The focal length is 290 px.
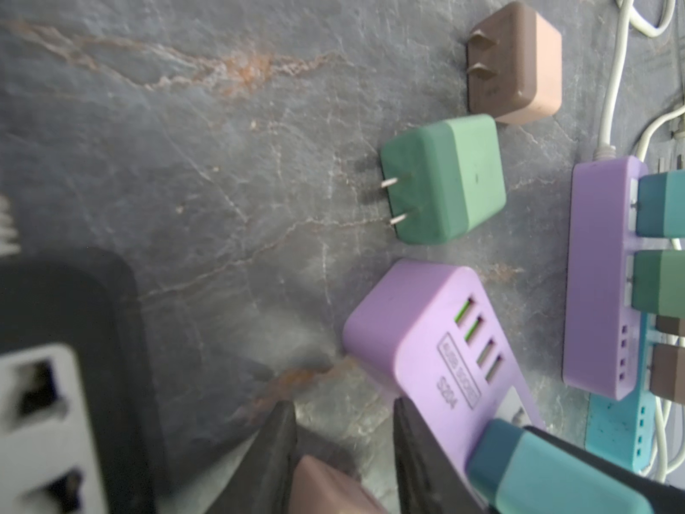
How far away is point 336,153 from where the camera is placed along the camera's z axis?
0.363ft

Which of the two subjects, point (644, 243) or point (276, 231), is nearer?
point (276, 231)

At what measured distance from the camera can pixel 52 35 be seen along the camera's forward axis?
0.07 metres

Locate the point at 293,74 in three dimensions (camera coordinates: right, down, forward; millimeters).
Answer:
(-17, -59, 100)

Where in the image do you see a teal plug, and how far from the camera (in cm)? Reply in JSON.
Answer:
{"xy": [546, 472], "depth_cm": 9.7}

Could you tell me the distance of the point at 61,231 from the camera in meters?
0.07

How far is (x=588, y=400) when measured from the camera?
25.7 centimetres

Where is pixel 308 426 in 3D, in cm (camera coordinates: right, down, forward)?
(-1.3, 6.0, 11.0)

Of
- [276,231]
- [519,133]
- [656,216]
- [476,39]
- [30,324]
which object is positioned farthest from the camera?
[656,216]

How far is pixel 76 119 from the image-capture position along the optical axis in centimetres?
7.1

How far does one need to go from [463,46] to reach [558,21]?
112 millimetres

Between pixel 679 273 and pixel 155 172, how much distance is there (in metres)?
0.29

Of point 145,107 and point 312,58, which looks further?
point 312,58

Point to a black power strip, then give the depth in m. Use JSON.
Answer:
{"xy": [34, 378], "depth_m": 0.048}

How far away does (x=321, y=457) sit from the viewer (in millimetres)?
114

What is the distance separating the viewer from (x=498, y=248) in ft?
0.56

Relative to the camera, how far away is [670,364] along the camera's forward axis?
0.24m

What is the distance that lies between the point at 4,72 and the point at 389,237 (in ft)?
0.39

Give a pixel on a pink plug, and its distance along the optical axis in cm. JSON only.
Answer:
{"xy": [323, 489], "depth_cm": 8.8}
